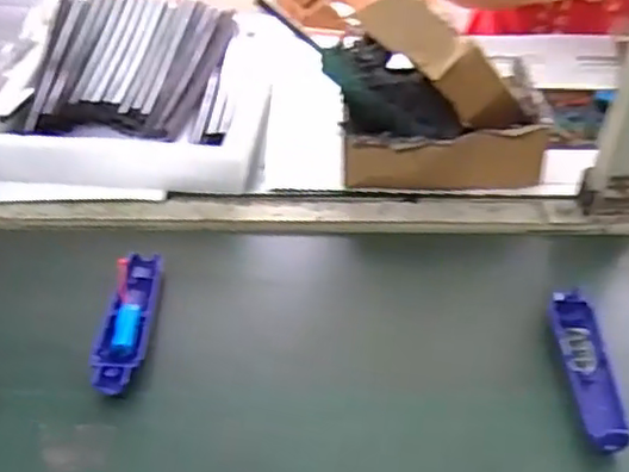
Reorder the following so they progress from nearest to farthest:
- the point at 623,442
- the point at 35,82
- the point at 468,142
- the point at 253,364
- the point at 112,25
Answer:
the point at 623,442
the point at 253,364
the point at 468,142
the point at 35,82
the point at 112,25

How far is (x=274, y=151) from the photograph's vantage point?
35.33 inches

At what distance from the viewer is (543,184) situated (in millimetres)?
798

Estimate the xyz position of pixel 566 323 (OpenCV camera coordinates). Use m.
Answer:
(0.213, 0.076, 0.646)

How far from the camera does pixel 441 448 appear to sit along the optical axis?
0.56 meters

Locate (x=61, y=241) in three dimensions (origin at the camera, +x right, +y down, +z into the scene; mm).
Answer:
(-250, 7, 748)

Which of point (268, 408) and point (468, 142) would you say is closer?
point (268, 408)

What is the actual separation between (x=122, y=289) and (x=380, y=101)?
324mm

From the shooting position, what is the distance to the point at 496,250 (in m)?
0.74

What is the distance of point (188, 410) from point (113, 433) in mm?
58

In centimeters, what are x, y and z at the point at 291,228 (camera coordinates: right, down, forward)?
(-2.3, -0.5, 75.0)

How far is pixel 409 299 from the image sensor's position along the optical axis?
67.8 centimetres

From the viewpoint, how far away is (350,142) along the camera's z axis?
77.2 cm

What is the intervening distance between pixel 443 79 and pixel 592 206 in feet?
0.63

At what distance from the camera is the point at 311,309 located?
659mm

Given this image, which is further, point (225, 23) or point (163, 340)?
point (225, 23)

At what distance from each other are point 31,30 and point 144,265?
446 mm

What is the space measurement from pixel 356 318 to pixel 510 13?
735mm

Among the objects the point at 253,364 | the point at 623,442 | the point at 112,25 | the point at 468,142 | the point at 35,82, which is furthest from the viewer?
the point at 112,25

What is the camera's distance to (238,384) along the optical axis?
585 mm

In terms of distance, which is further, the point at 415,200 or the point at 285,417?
the point at 415,200

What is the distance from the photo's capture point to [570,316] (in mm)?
651

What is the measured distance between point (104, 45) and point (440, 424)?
64.1cm
